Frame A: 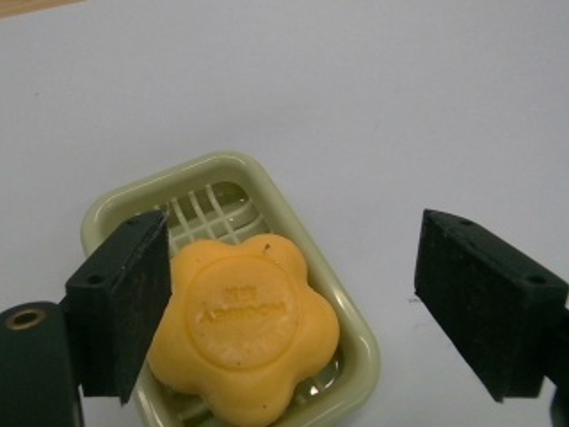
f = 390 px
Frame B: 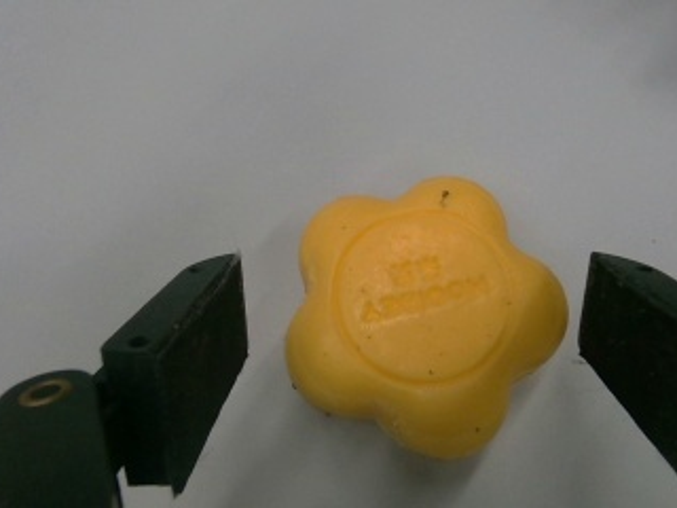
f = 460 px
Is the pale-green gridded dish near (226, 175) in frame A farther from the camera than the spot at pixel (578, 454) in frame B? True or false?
True.
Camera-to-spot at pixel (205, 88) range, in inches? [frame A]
About 9.7 inches.
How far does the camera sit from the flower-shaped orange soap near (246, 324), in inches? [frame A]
About 4.8 inches.
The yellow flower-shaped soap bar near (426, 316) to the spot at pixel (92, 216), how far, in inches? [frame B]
About 4.5 inches.
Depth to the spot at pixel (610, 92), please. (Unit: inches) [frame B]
About 5.9 inches.
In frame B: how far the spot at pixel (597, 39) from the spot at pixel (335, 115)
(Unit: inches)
About 3.9 inches.
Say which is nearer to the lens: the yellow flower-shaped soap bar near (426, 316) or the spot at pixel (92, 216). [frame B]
The yellow flower-shaped soap bar near (426, 316).
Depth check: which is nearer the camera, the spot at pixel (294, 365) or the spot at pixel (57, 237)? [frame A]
The spot at pixel (294, 365).
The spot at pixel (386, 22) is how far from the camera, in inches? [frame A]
About 11.8 inches.
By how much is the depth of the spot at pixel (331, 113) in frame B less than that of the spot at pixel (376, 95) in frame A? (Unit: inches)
3.9 inches.
